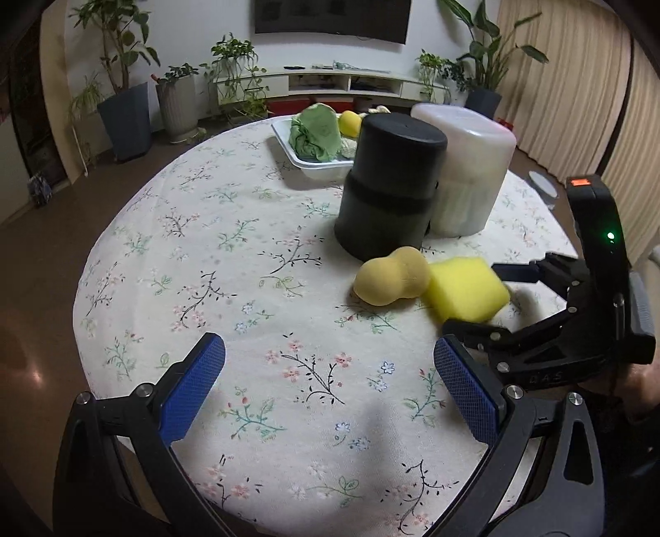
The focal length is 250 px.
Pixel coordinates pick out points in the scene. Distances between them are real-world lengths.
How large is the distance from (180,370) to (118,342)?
5.18 inches

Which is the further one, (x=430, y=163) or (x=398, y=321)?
(x=398, y=321)

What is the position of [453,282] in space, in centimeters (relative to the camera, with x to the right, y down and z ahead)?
(9.5, 1.4, 17.6)

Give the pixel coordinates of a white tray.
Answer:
(305,163)

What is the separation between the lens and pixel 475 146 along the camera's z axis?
0.174 m

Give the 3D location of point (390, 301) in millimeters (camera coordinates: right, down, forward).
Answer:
(45, 27, 179)

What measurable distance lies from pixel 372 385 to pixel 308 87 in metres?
2.137

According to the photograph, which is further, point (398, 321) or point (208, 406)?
point (398, 321)

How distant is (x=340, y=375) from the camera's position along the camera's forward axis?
155 millimetres

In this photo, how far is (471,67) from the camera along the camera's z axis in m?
1.729

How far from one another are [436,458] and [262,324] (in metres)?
0.153

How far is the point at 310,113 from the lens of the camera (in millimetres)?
284

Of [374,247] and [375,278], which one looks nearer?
[375,278]

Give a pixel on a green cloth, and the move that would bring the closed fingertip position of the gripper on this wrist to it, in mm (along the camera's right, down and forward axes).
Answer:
(316, 132), offset (-15, -202, 165)

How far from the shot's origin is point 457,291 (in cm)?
17.1

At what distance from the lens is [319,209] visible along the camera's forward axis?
10.46 inches

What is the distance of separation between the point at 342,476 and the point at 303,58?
2.308m

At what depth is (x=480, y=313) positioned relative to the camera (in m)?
0.165

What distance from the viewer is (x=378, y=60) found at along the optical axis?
67.56 inches
